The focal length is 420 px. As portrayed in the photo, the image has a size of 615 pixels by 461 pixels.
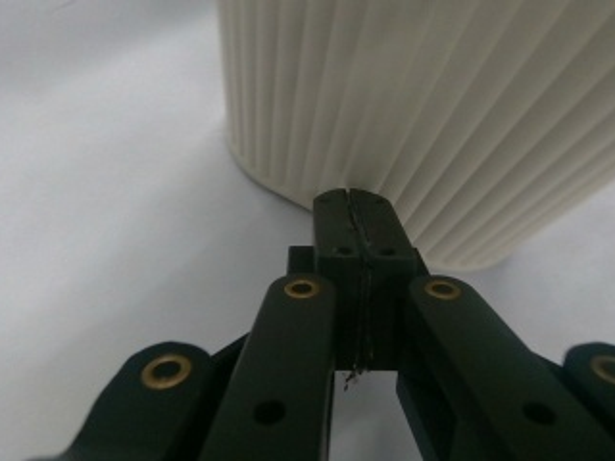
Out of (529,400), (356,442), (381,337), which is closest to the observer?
(529,400)

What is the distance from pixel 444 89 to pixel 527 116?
1.5 centimetres

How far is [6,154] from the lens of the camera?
4.88 inches

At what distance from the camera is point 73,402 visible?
0.100 metres

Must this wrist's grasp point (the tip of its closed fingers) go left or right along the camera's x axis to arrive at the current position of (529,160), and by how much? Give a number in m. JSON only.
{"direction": "right", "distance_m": 0.030}

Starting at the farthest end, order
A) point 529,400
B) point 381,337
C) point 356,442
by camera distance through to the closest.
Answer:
point 356,442 > point 381,337 > point 529,400

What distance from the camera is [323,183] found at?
10.1cm

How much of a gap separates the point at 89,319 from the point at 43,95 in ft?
0.251

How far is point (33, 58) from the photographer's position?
0.459ft

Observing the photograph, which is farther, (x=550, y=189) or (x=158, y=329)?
(x=158, y=329)

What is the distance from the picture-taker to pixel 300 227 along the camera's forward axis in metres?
0.125

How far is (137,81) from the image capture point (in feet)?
0.461

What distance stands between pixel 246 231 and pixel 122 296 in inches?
1.47

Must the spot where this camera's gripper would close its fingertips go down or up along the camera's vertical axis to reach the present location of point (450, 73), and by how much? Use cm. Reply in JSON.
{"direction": "up", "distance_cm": 2.9}

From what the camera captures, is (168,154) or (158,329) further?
(168,154)

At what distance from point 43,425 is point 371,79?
105 mm

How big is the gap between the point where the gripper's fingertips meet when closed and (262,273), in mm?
29

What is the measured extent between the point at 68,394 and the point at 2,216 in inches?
2.09

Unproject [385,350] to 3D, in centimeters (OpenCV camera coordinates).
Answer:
(1.5, 2.3, 7.9)

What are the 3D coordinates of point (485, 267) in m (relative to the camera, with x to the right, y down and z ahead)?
(0.054, 0.011, 0.125)

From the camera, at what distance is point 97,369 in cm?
10.3

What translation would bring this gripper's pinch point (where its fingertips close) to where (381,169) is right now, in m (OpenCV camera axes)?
(0.002, -0.015, -0.022)

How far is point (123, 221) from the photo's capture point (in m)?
0.119

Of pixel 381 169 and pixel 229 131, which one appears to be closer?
pixel 381 169

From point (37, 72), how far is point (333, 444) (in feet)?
0.476

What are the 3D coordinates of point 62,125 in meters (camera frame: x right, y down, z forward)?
(-0.075, -0.032, 0.130)

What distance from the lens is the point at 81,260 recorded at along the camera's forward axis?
11.3cm
